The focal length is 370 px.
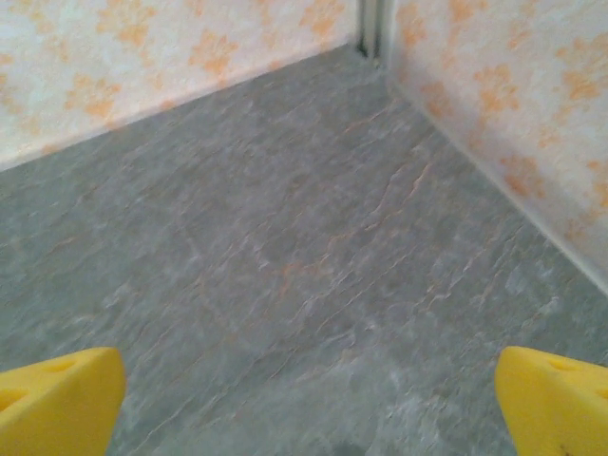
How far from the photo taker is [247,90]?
44.7cm

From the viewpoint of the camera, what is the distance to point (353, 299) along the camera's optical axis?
11.54 inches

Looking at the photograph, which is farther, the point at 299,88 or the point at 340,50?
the point at 340,50

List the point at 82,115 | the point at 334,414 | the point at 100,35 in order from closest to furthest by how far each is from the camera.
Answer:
the point at 334,414, the point at 100,35, the point at 82,115

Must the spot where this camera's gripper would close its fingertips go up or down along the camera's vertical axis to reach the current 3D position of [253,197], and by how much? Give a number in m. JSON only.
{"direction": "up", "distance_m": 0.062}

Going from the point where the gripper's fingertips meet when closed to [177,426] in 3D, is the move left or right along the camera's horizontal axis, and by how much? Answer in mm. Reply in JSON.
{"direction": "left", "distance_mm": 91}

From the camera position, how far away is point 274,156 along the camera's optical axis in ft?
1.261

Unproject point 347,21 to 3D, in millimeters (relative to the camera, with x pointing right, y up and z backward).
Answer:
(51, 264, -479)

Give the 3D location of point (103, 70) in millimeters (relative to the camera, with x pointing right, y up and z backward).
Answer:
(-219, 165, -393)

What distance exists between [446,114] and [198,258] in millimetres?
330

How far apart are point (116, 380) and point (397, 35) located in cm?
49.7

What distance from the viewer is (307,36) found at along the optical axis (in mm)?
471

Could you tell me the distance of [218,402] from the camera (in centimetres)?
26.0

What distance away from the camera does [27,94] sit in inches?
14.90

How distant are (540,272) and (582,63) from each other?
0.531 feet

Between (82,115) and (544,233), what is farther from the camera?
(82,115)

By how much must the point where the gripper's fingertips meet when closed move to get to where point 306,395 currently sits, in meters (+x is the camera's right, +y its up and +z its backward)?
(-0.001, -0.084, -0.165)

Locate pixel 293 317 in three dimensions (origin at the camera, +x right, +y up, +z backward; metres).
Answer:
(-0.012, -0.072, -0.289)

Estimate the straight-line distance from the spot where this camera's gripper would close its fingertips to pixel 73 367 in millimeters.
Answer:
53

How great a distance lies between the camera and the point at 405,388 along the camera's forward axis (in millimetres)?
255

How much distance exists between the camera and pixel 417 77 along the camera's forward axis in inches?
18.36

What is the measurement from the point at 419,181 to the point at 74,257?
0.327m

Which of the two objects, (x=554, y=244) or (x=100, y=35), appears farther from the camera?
(x=100, y=35)

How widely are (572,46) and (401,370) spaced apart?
275 mm

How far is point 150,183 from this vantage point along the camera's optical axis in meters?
0.379

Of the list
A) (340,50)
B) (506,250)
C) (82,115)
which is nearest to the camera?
(506,250)

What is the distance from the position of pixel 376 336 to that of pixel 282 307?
0.248ft
